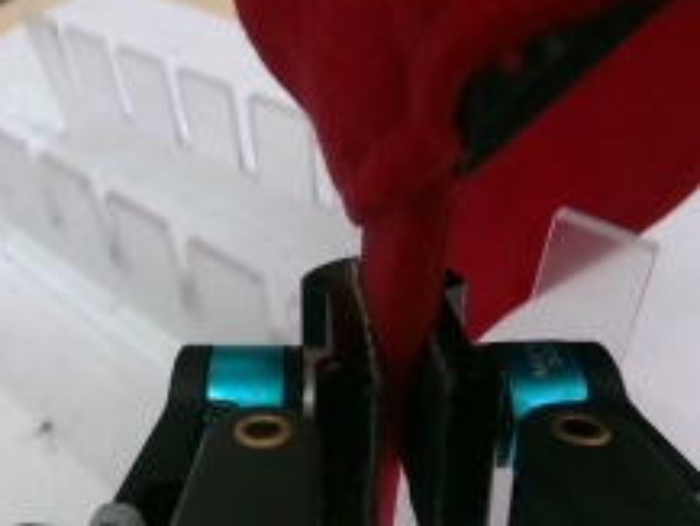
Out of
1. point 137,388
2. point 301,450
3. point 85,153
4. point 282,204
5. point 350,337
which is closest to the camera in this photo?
point 301,450

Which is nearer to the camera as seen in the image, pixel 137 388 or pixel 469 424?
pixel 469 424

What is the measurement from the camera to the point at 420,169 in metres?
0.07

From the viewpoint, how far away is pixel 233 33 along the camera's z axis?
42.4 cm

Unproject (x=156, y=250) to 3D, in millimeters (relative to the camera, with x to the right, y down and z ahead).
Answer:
(-59, -4, 212)

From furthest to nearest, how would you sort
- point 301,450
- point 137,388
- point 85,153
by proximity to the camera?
point 85,153, point 137,388, point 301,450

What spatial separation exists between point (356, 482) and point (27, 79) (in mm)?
408

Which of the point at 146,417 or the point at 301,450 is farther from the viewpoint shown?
the point at 146,417

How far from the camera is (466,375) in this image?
8.0 cm

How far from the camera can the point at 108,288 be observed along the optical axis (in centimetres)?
27.2

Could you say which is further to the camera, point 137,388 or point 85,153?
point 85,153

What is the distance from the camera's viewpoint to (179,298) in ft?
0.73

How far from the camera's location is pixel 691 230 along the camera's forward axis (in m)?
0.27

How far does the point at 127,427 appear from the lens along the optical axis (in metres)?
0.23

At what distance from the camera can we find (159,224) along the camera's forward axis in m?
0.20

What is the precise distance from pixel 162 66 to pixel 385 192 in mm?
221

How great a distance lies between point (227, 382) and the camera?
0.276 ft

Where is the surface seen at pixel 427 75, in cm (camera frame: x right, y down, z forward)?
(0.7, -1.7, 6.5)

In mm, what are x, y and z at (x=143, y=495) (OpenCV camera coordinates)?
(-21, 24, 70)

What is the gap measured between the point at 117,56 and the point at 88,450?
161mm

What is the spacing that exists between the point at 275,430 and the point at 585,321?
0.15m

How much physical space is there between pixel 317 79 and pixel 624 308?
0.14 metres

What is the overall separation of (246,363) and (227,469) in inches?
0.97
